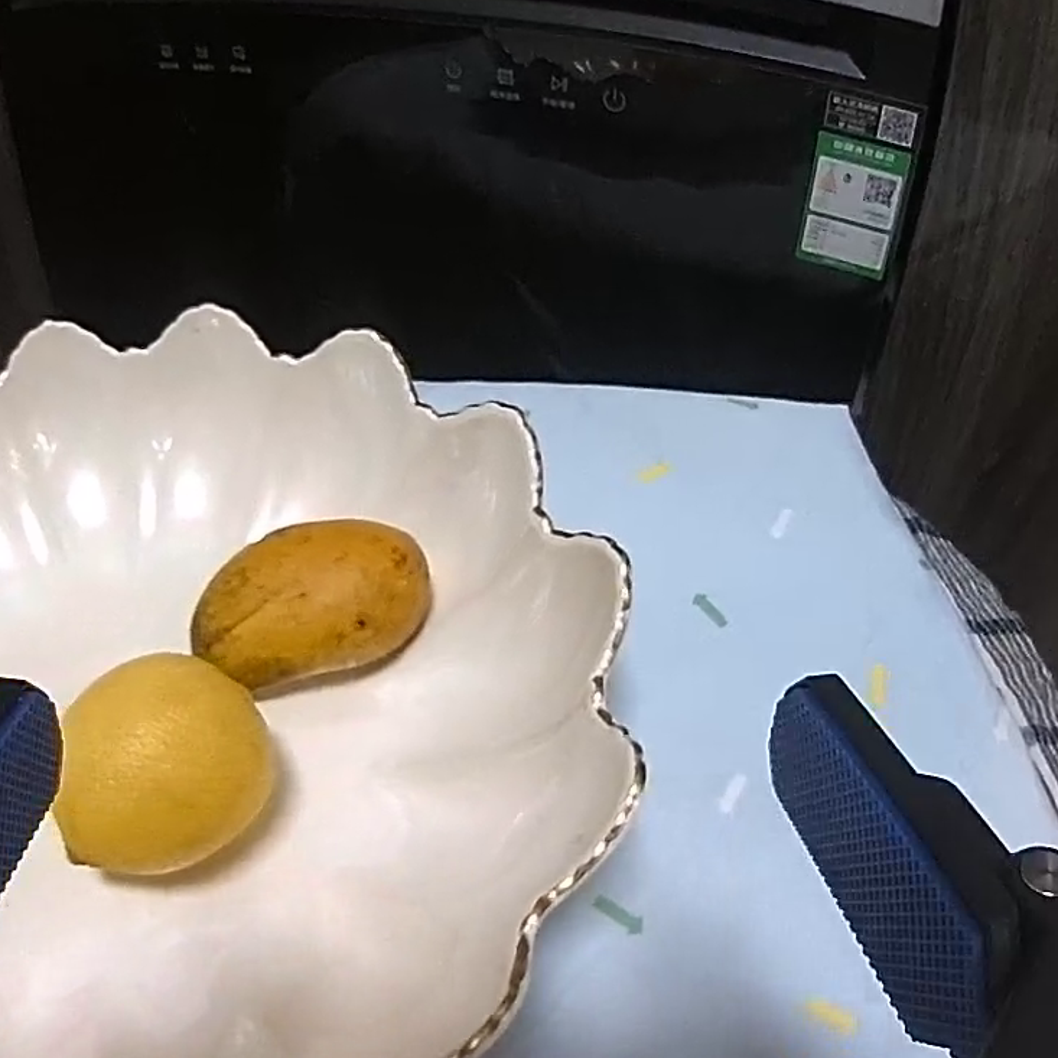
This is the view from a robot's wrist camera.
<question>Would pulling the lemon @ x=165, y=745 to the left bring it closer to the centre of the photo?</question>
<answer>No.</answer>
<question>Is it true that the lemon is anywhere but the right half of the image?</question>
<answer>Yes.</answer>
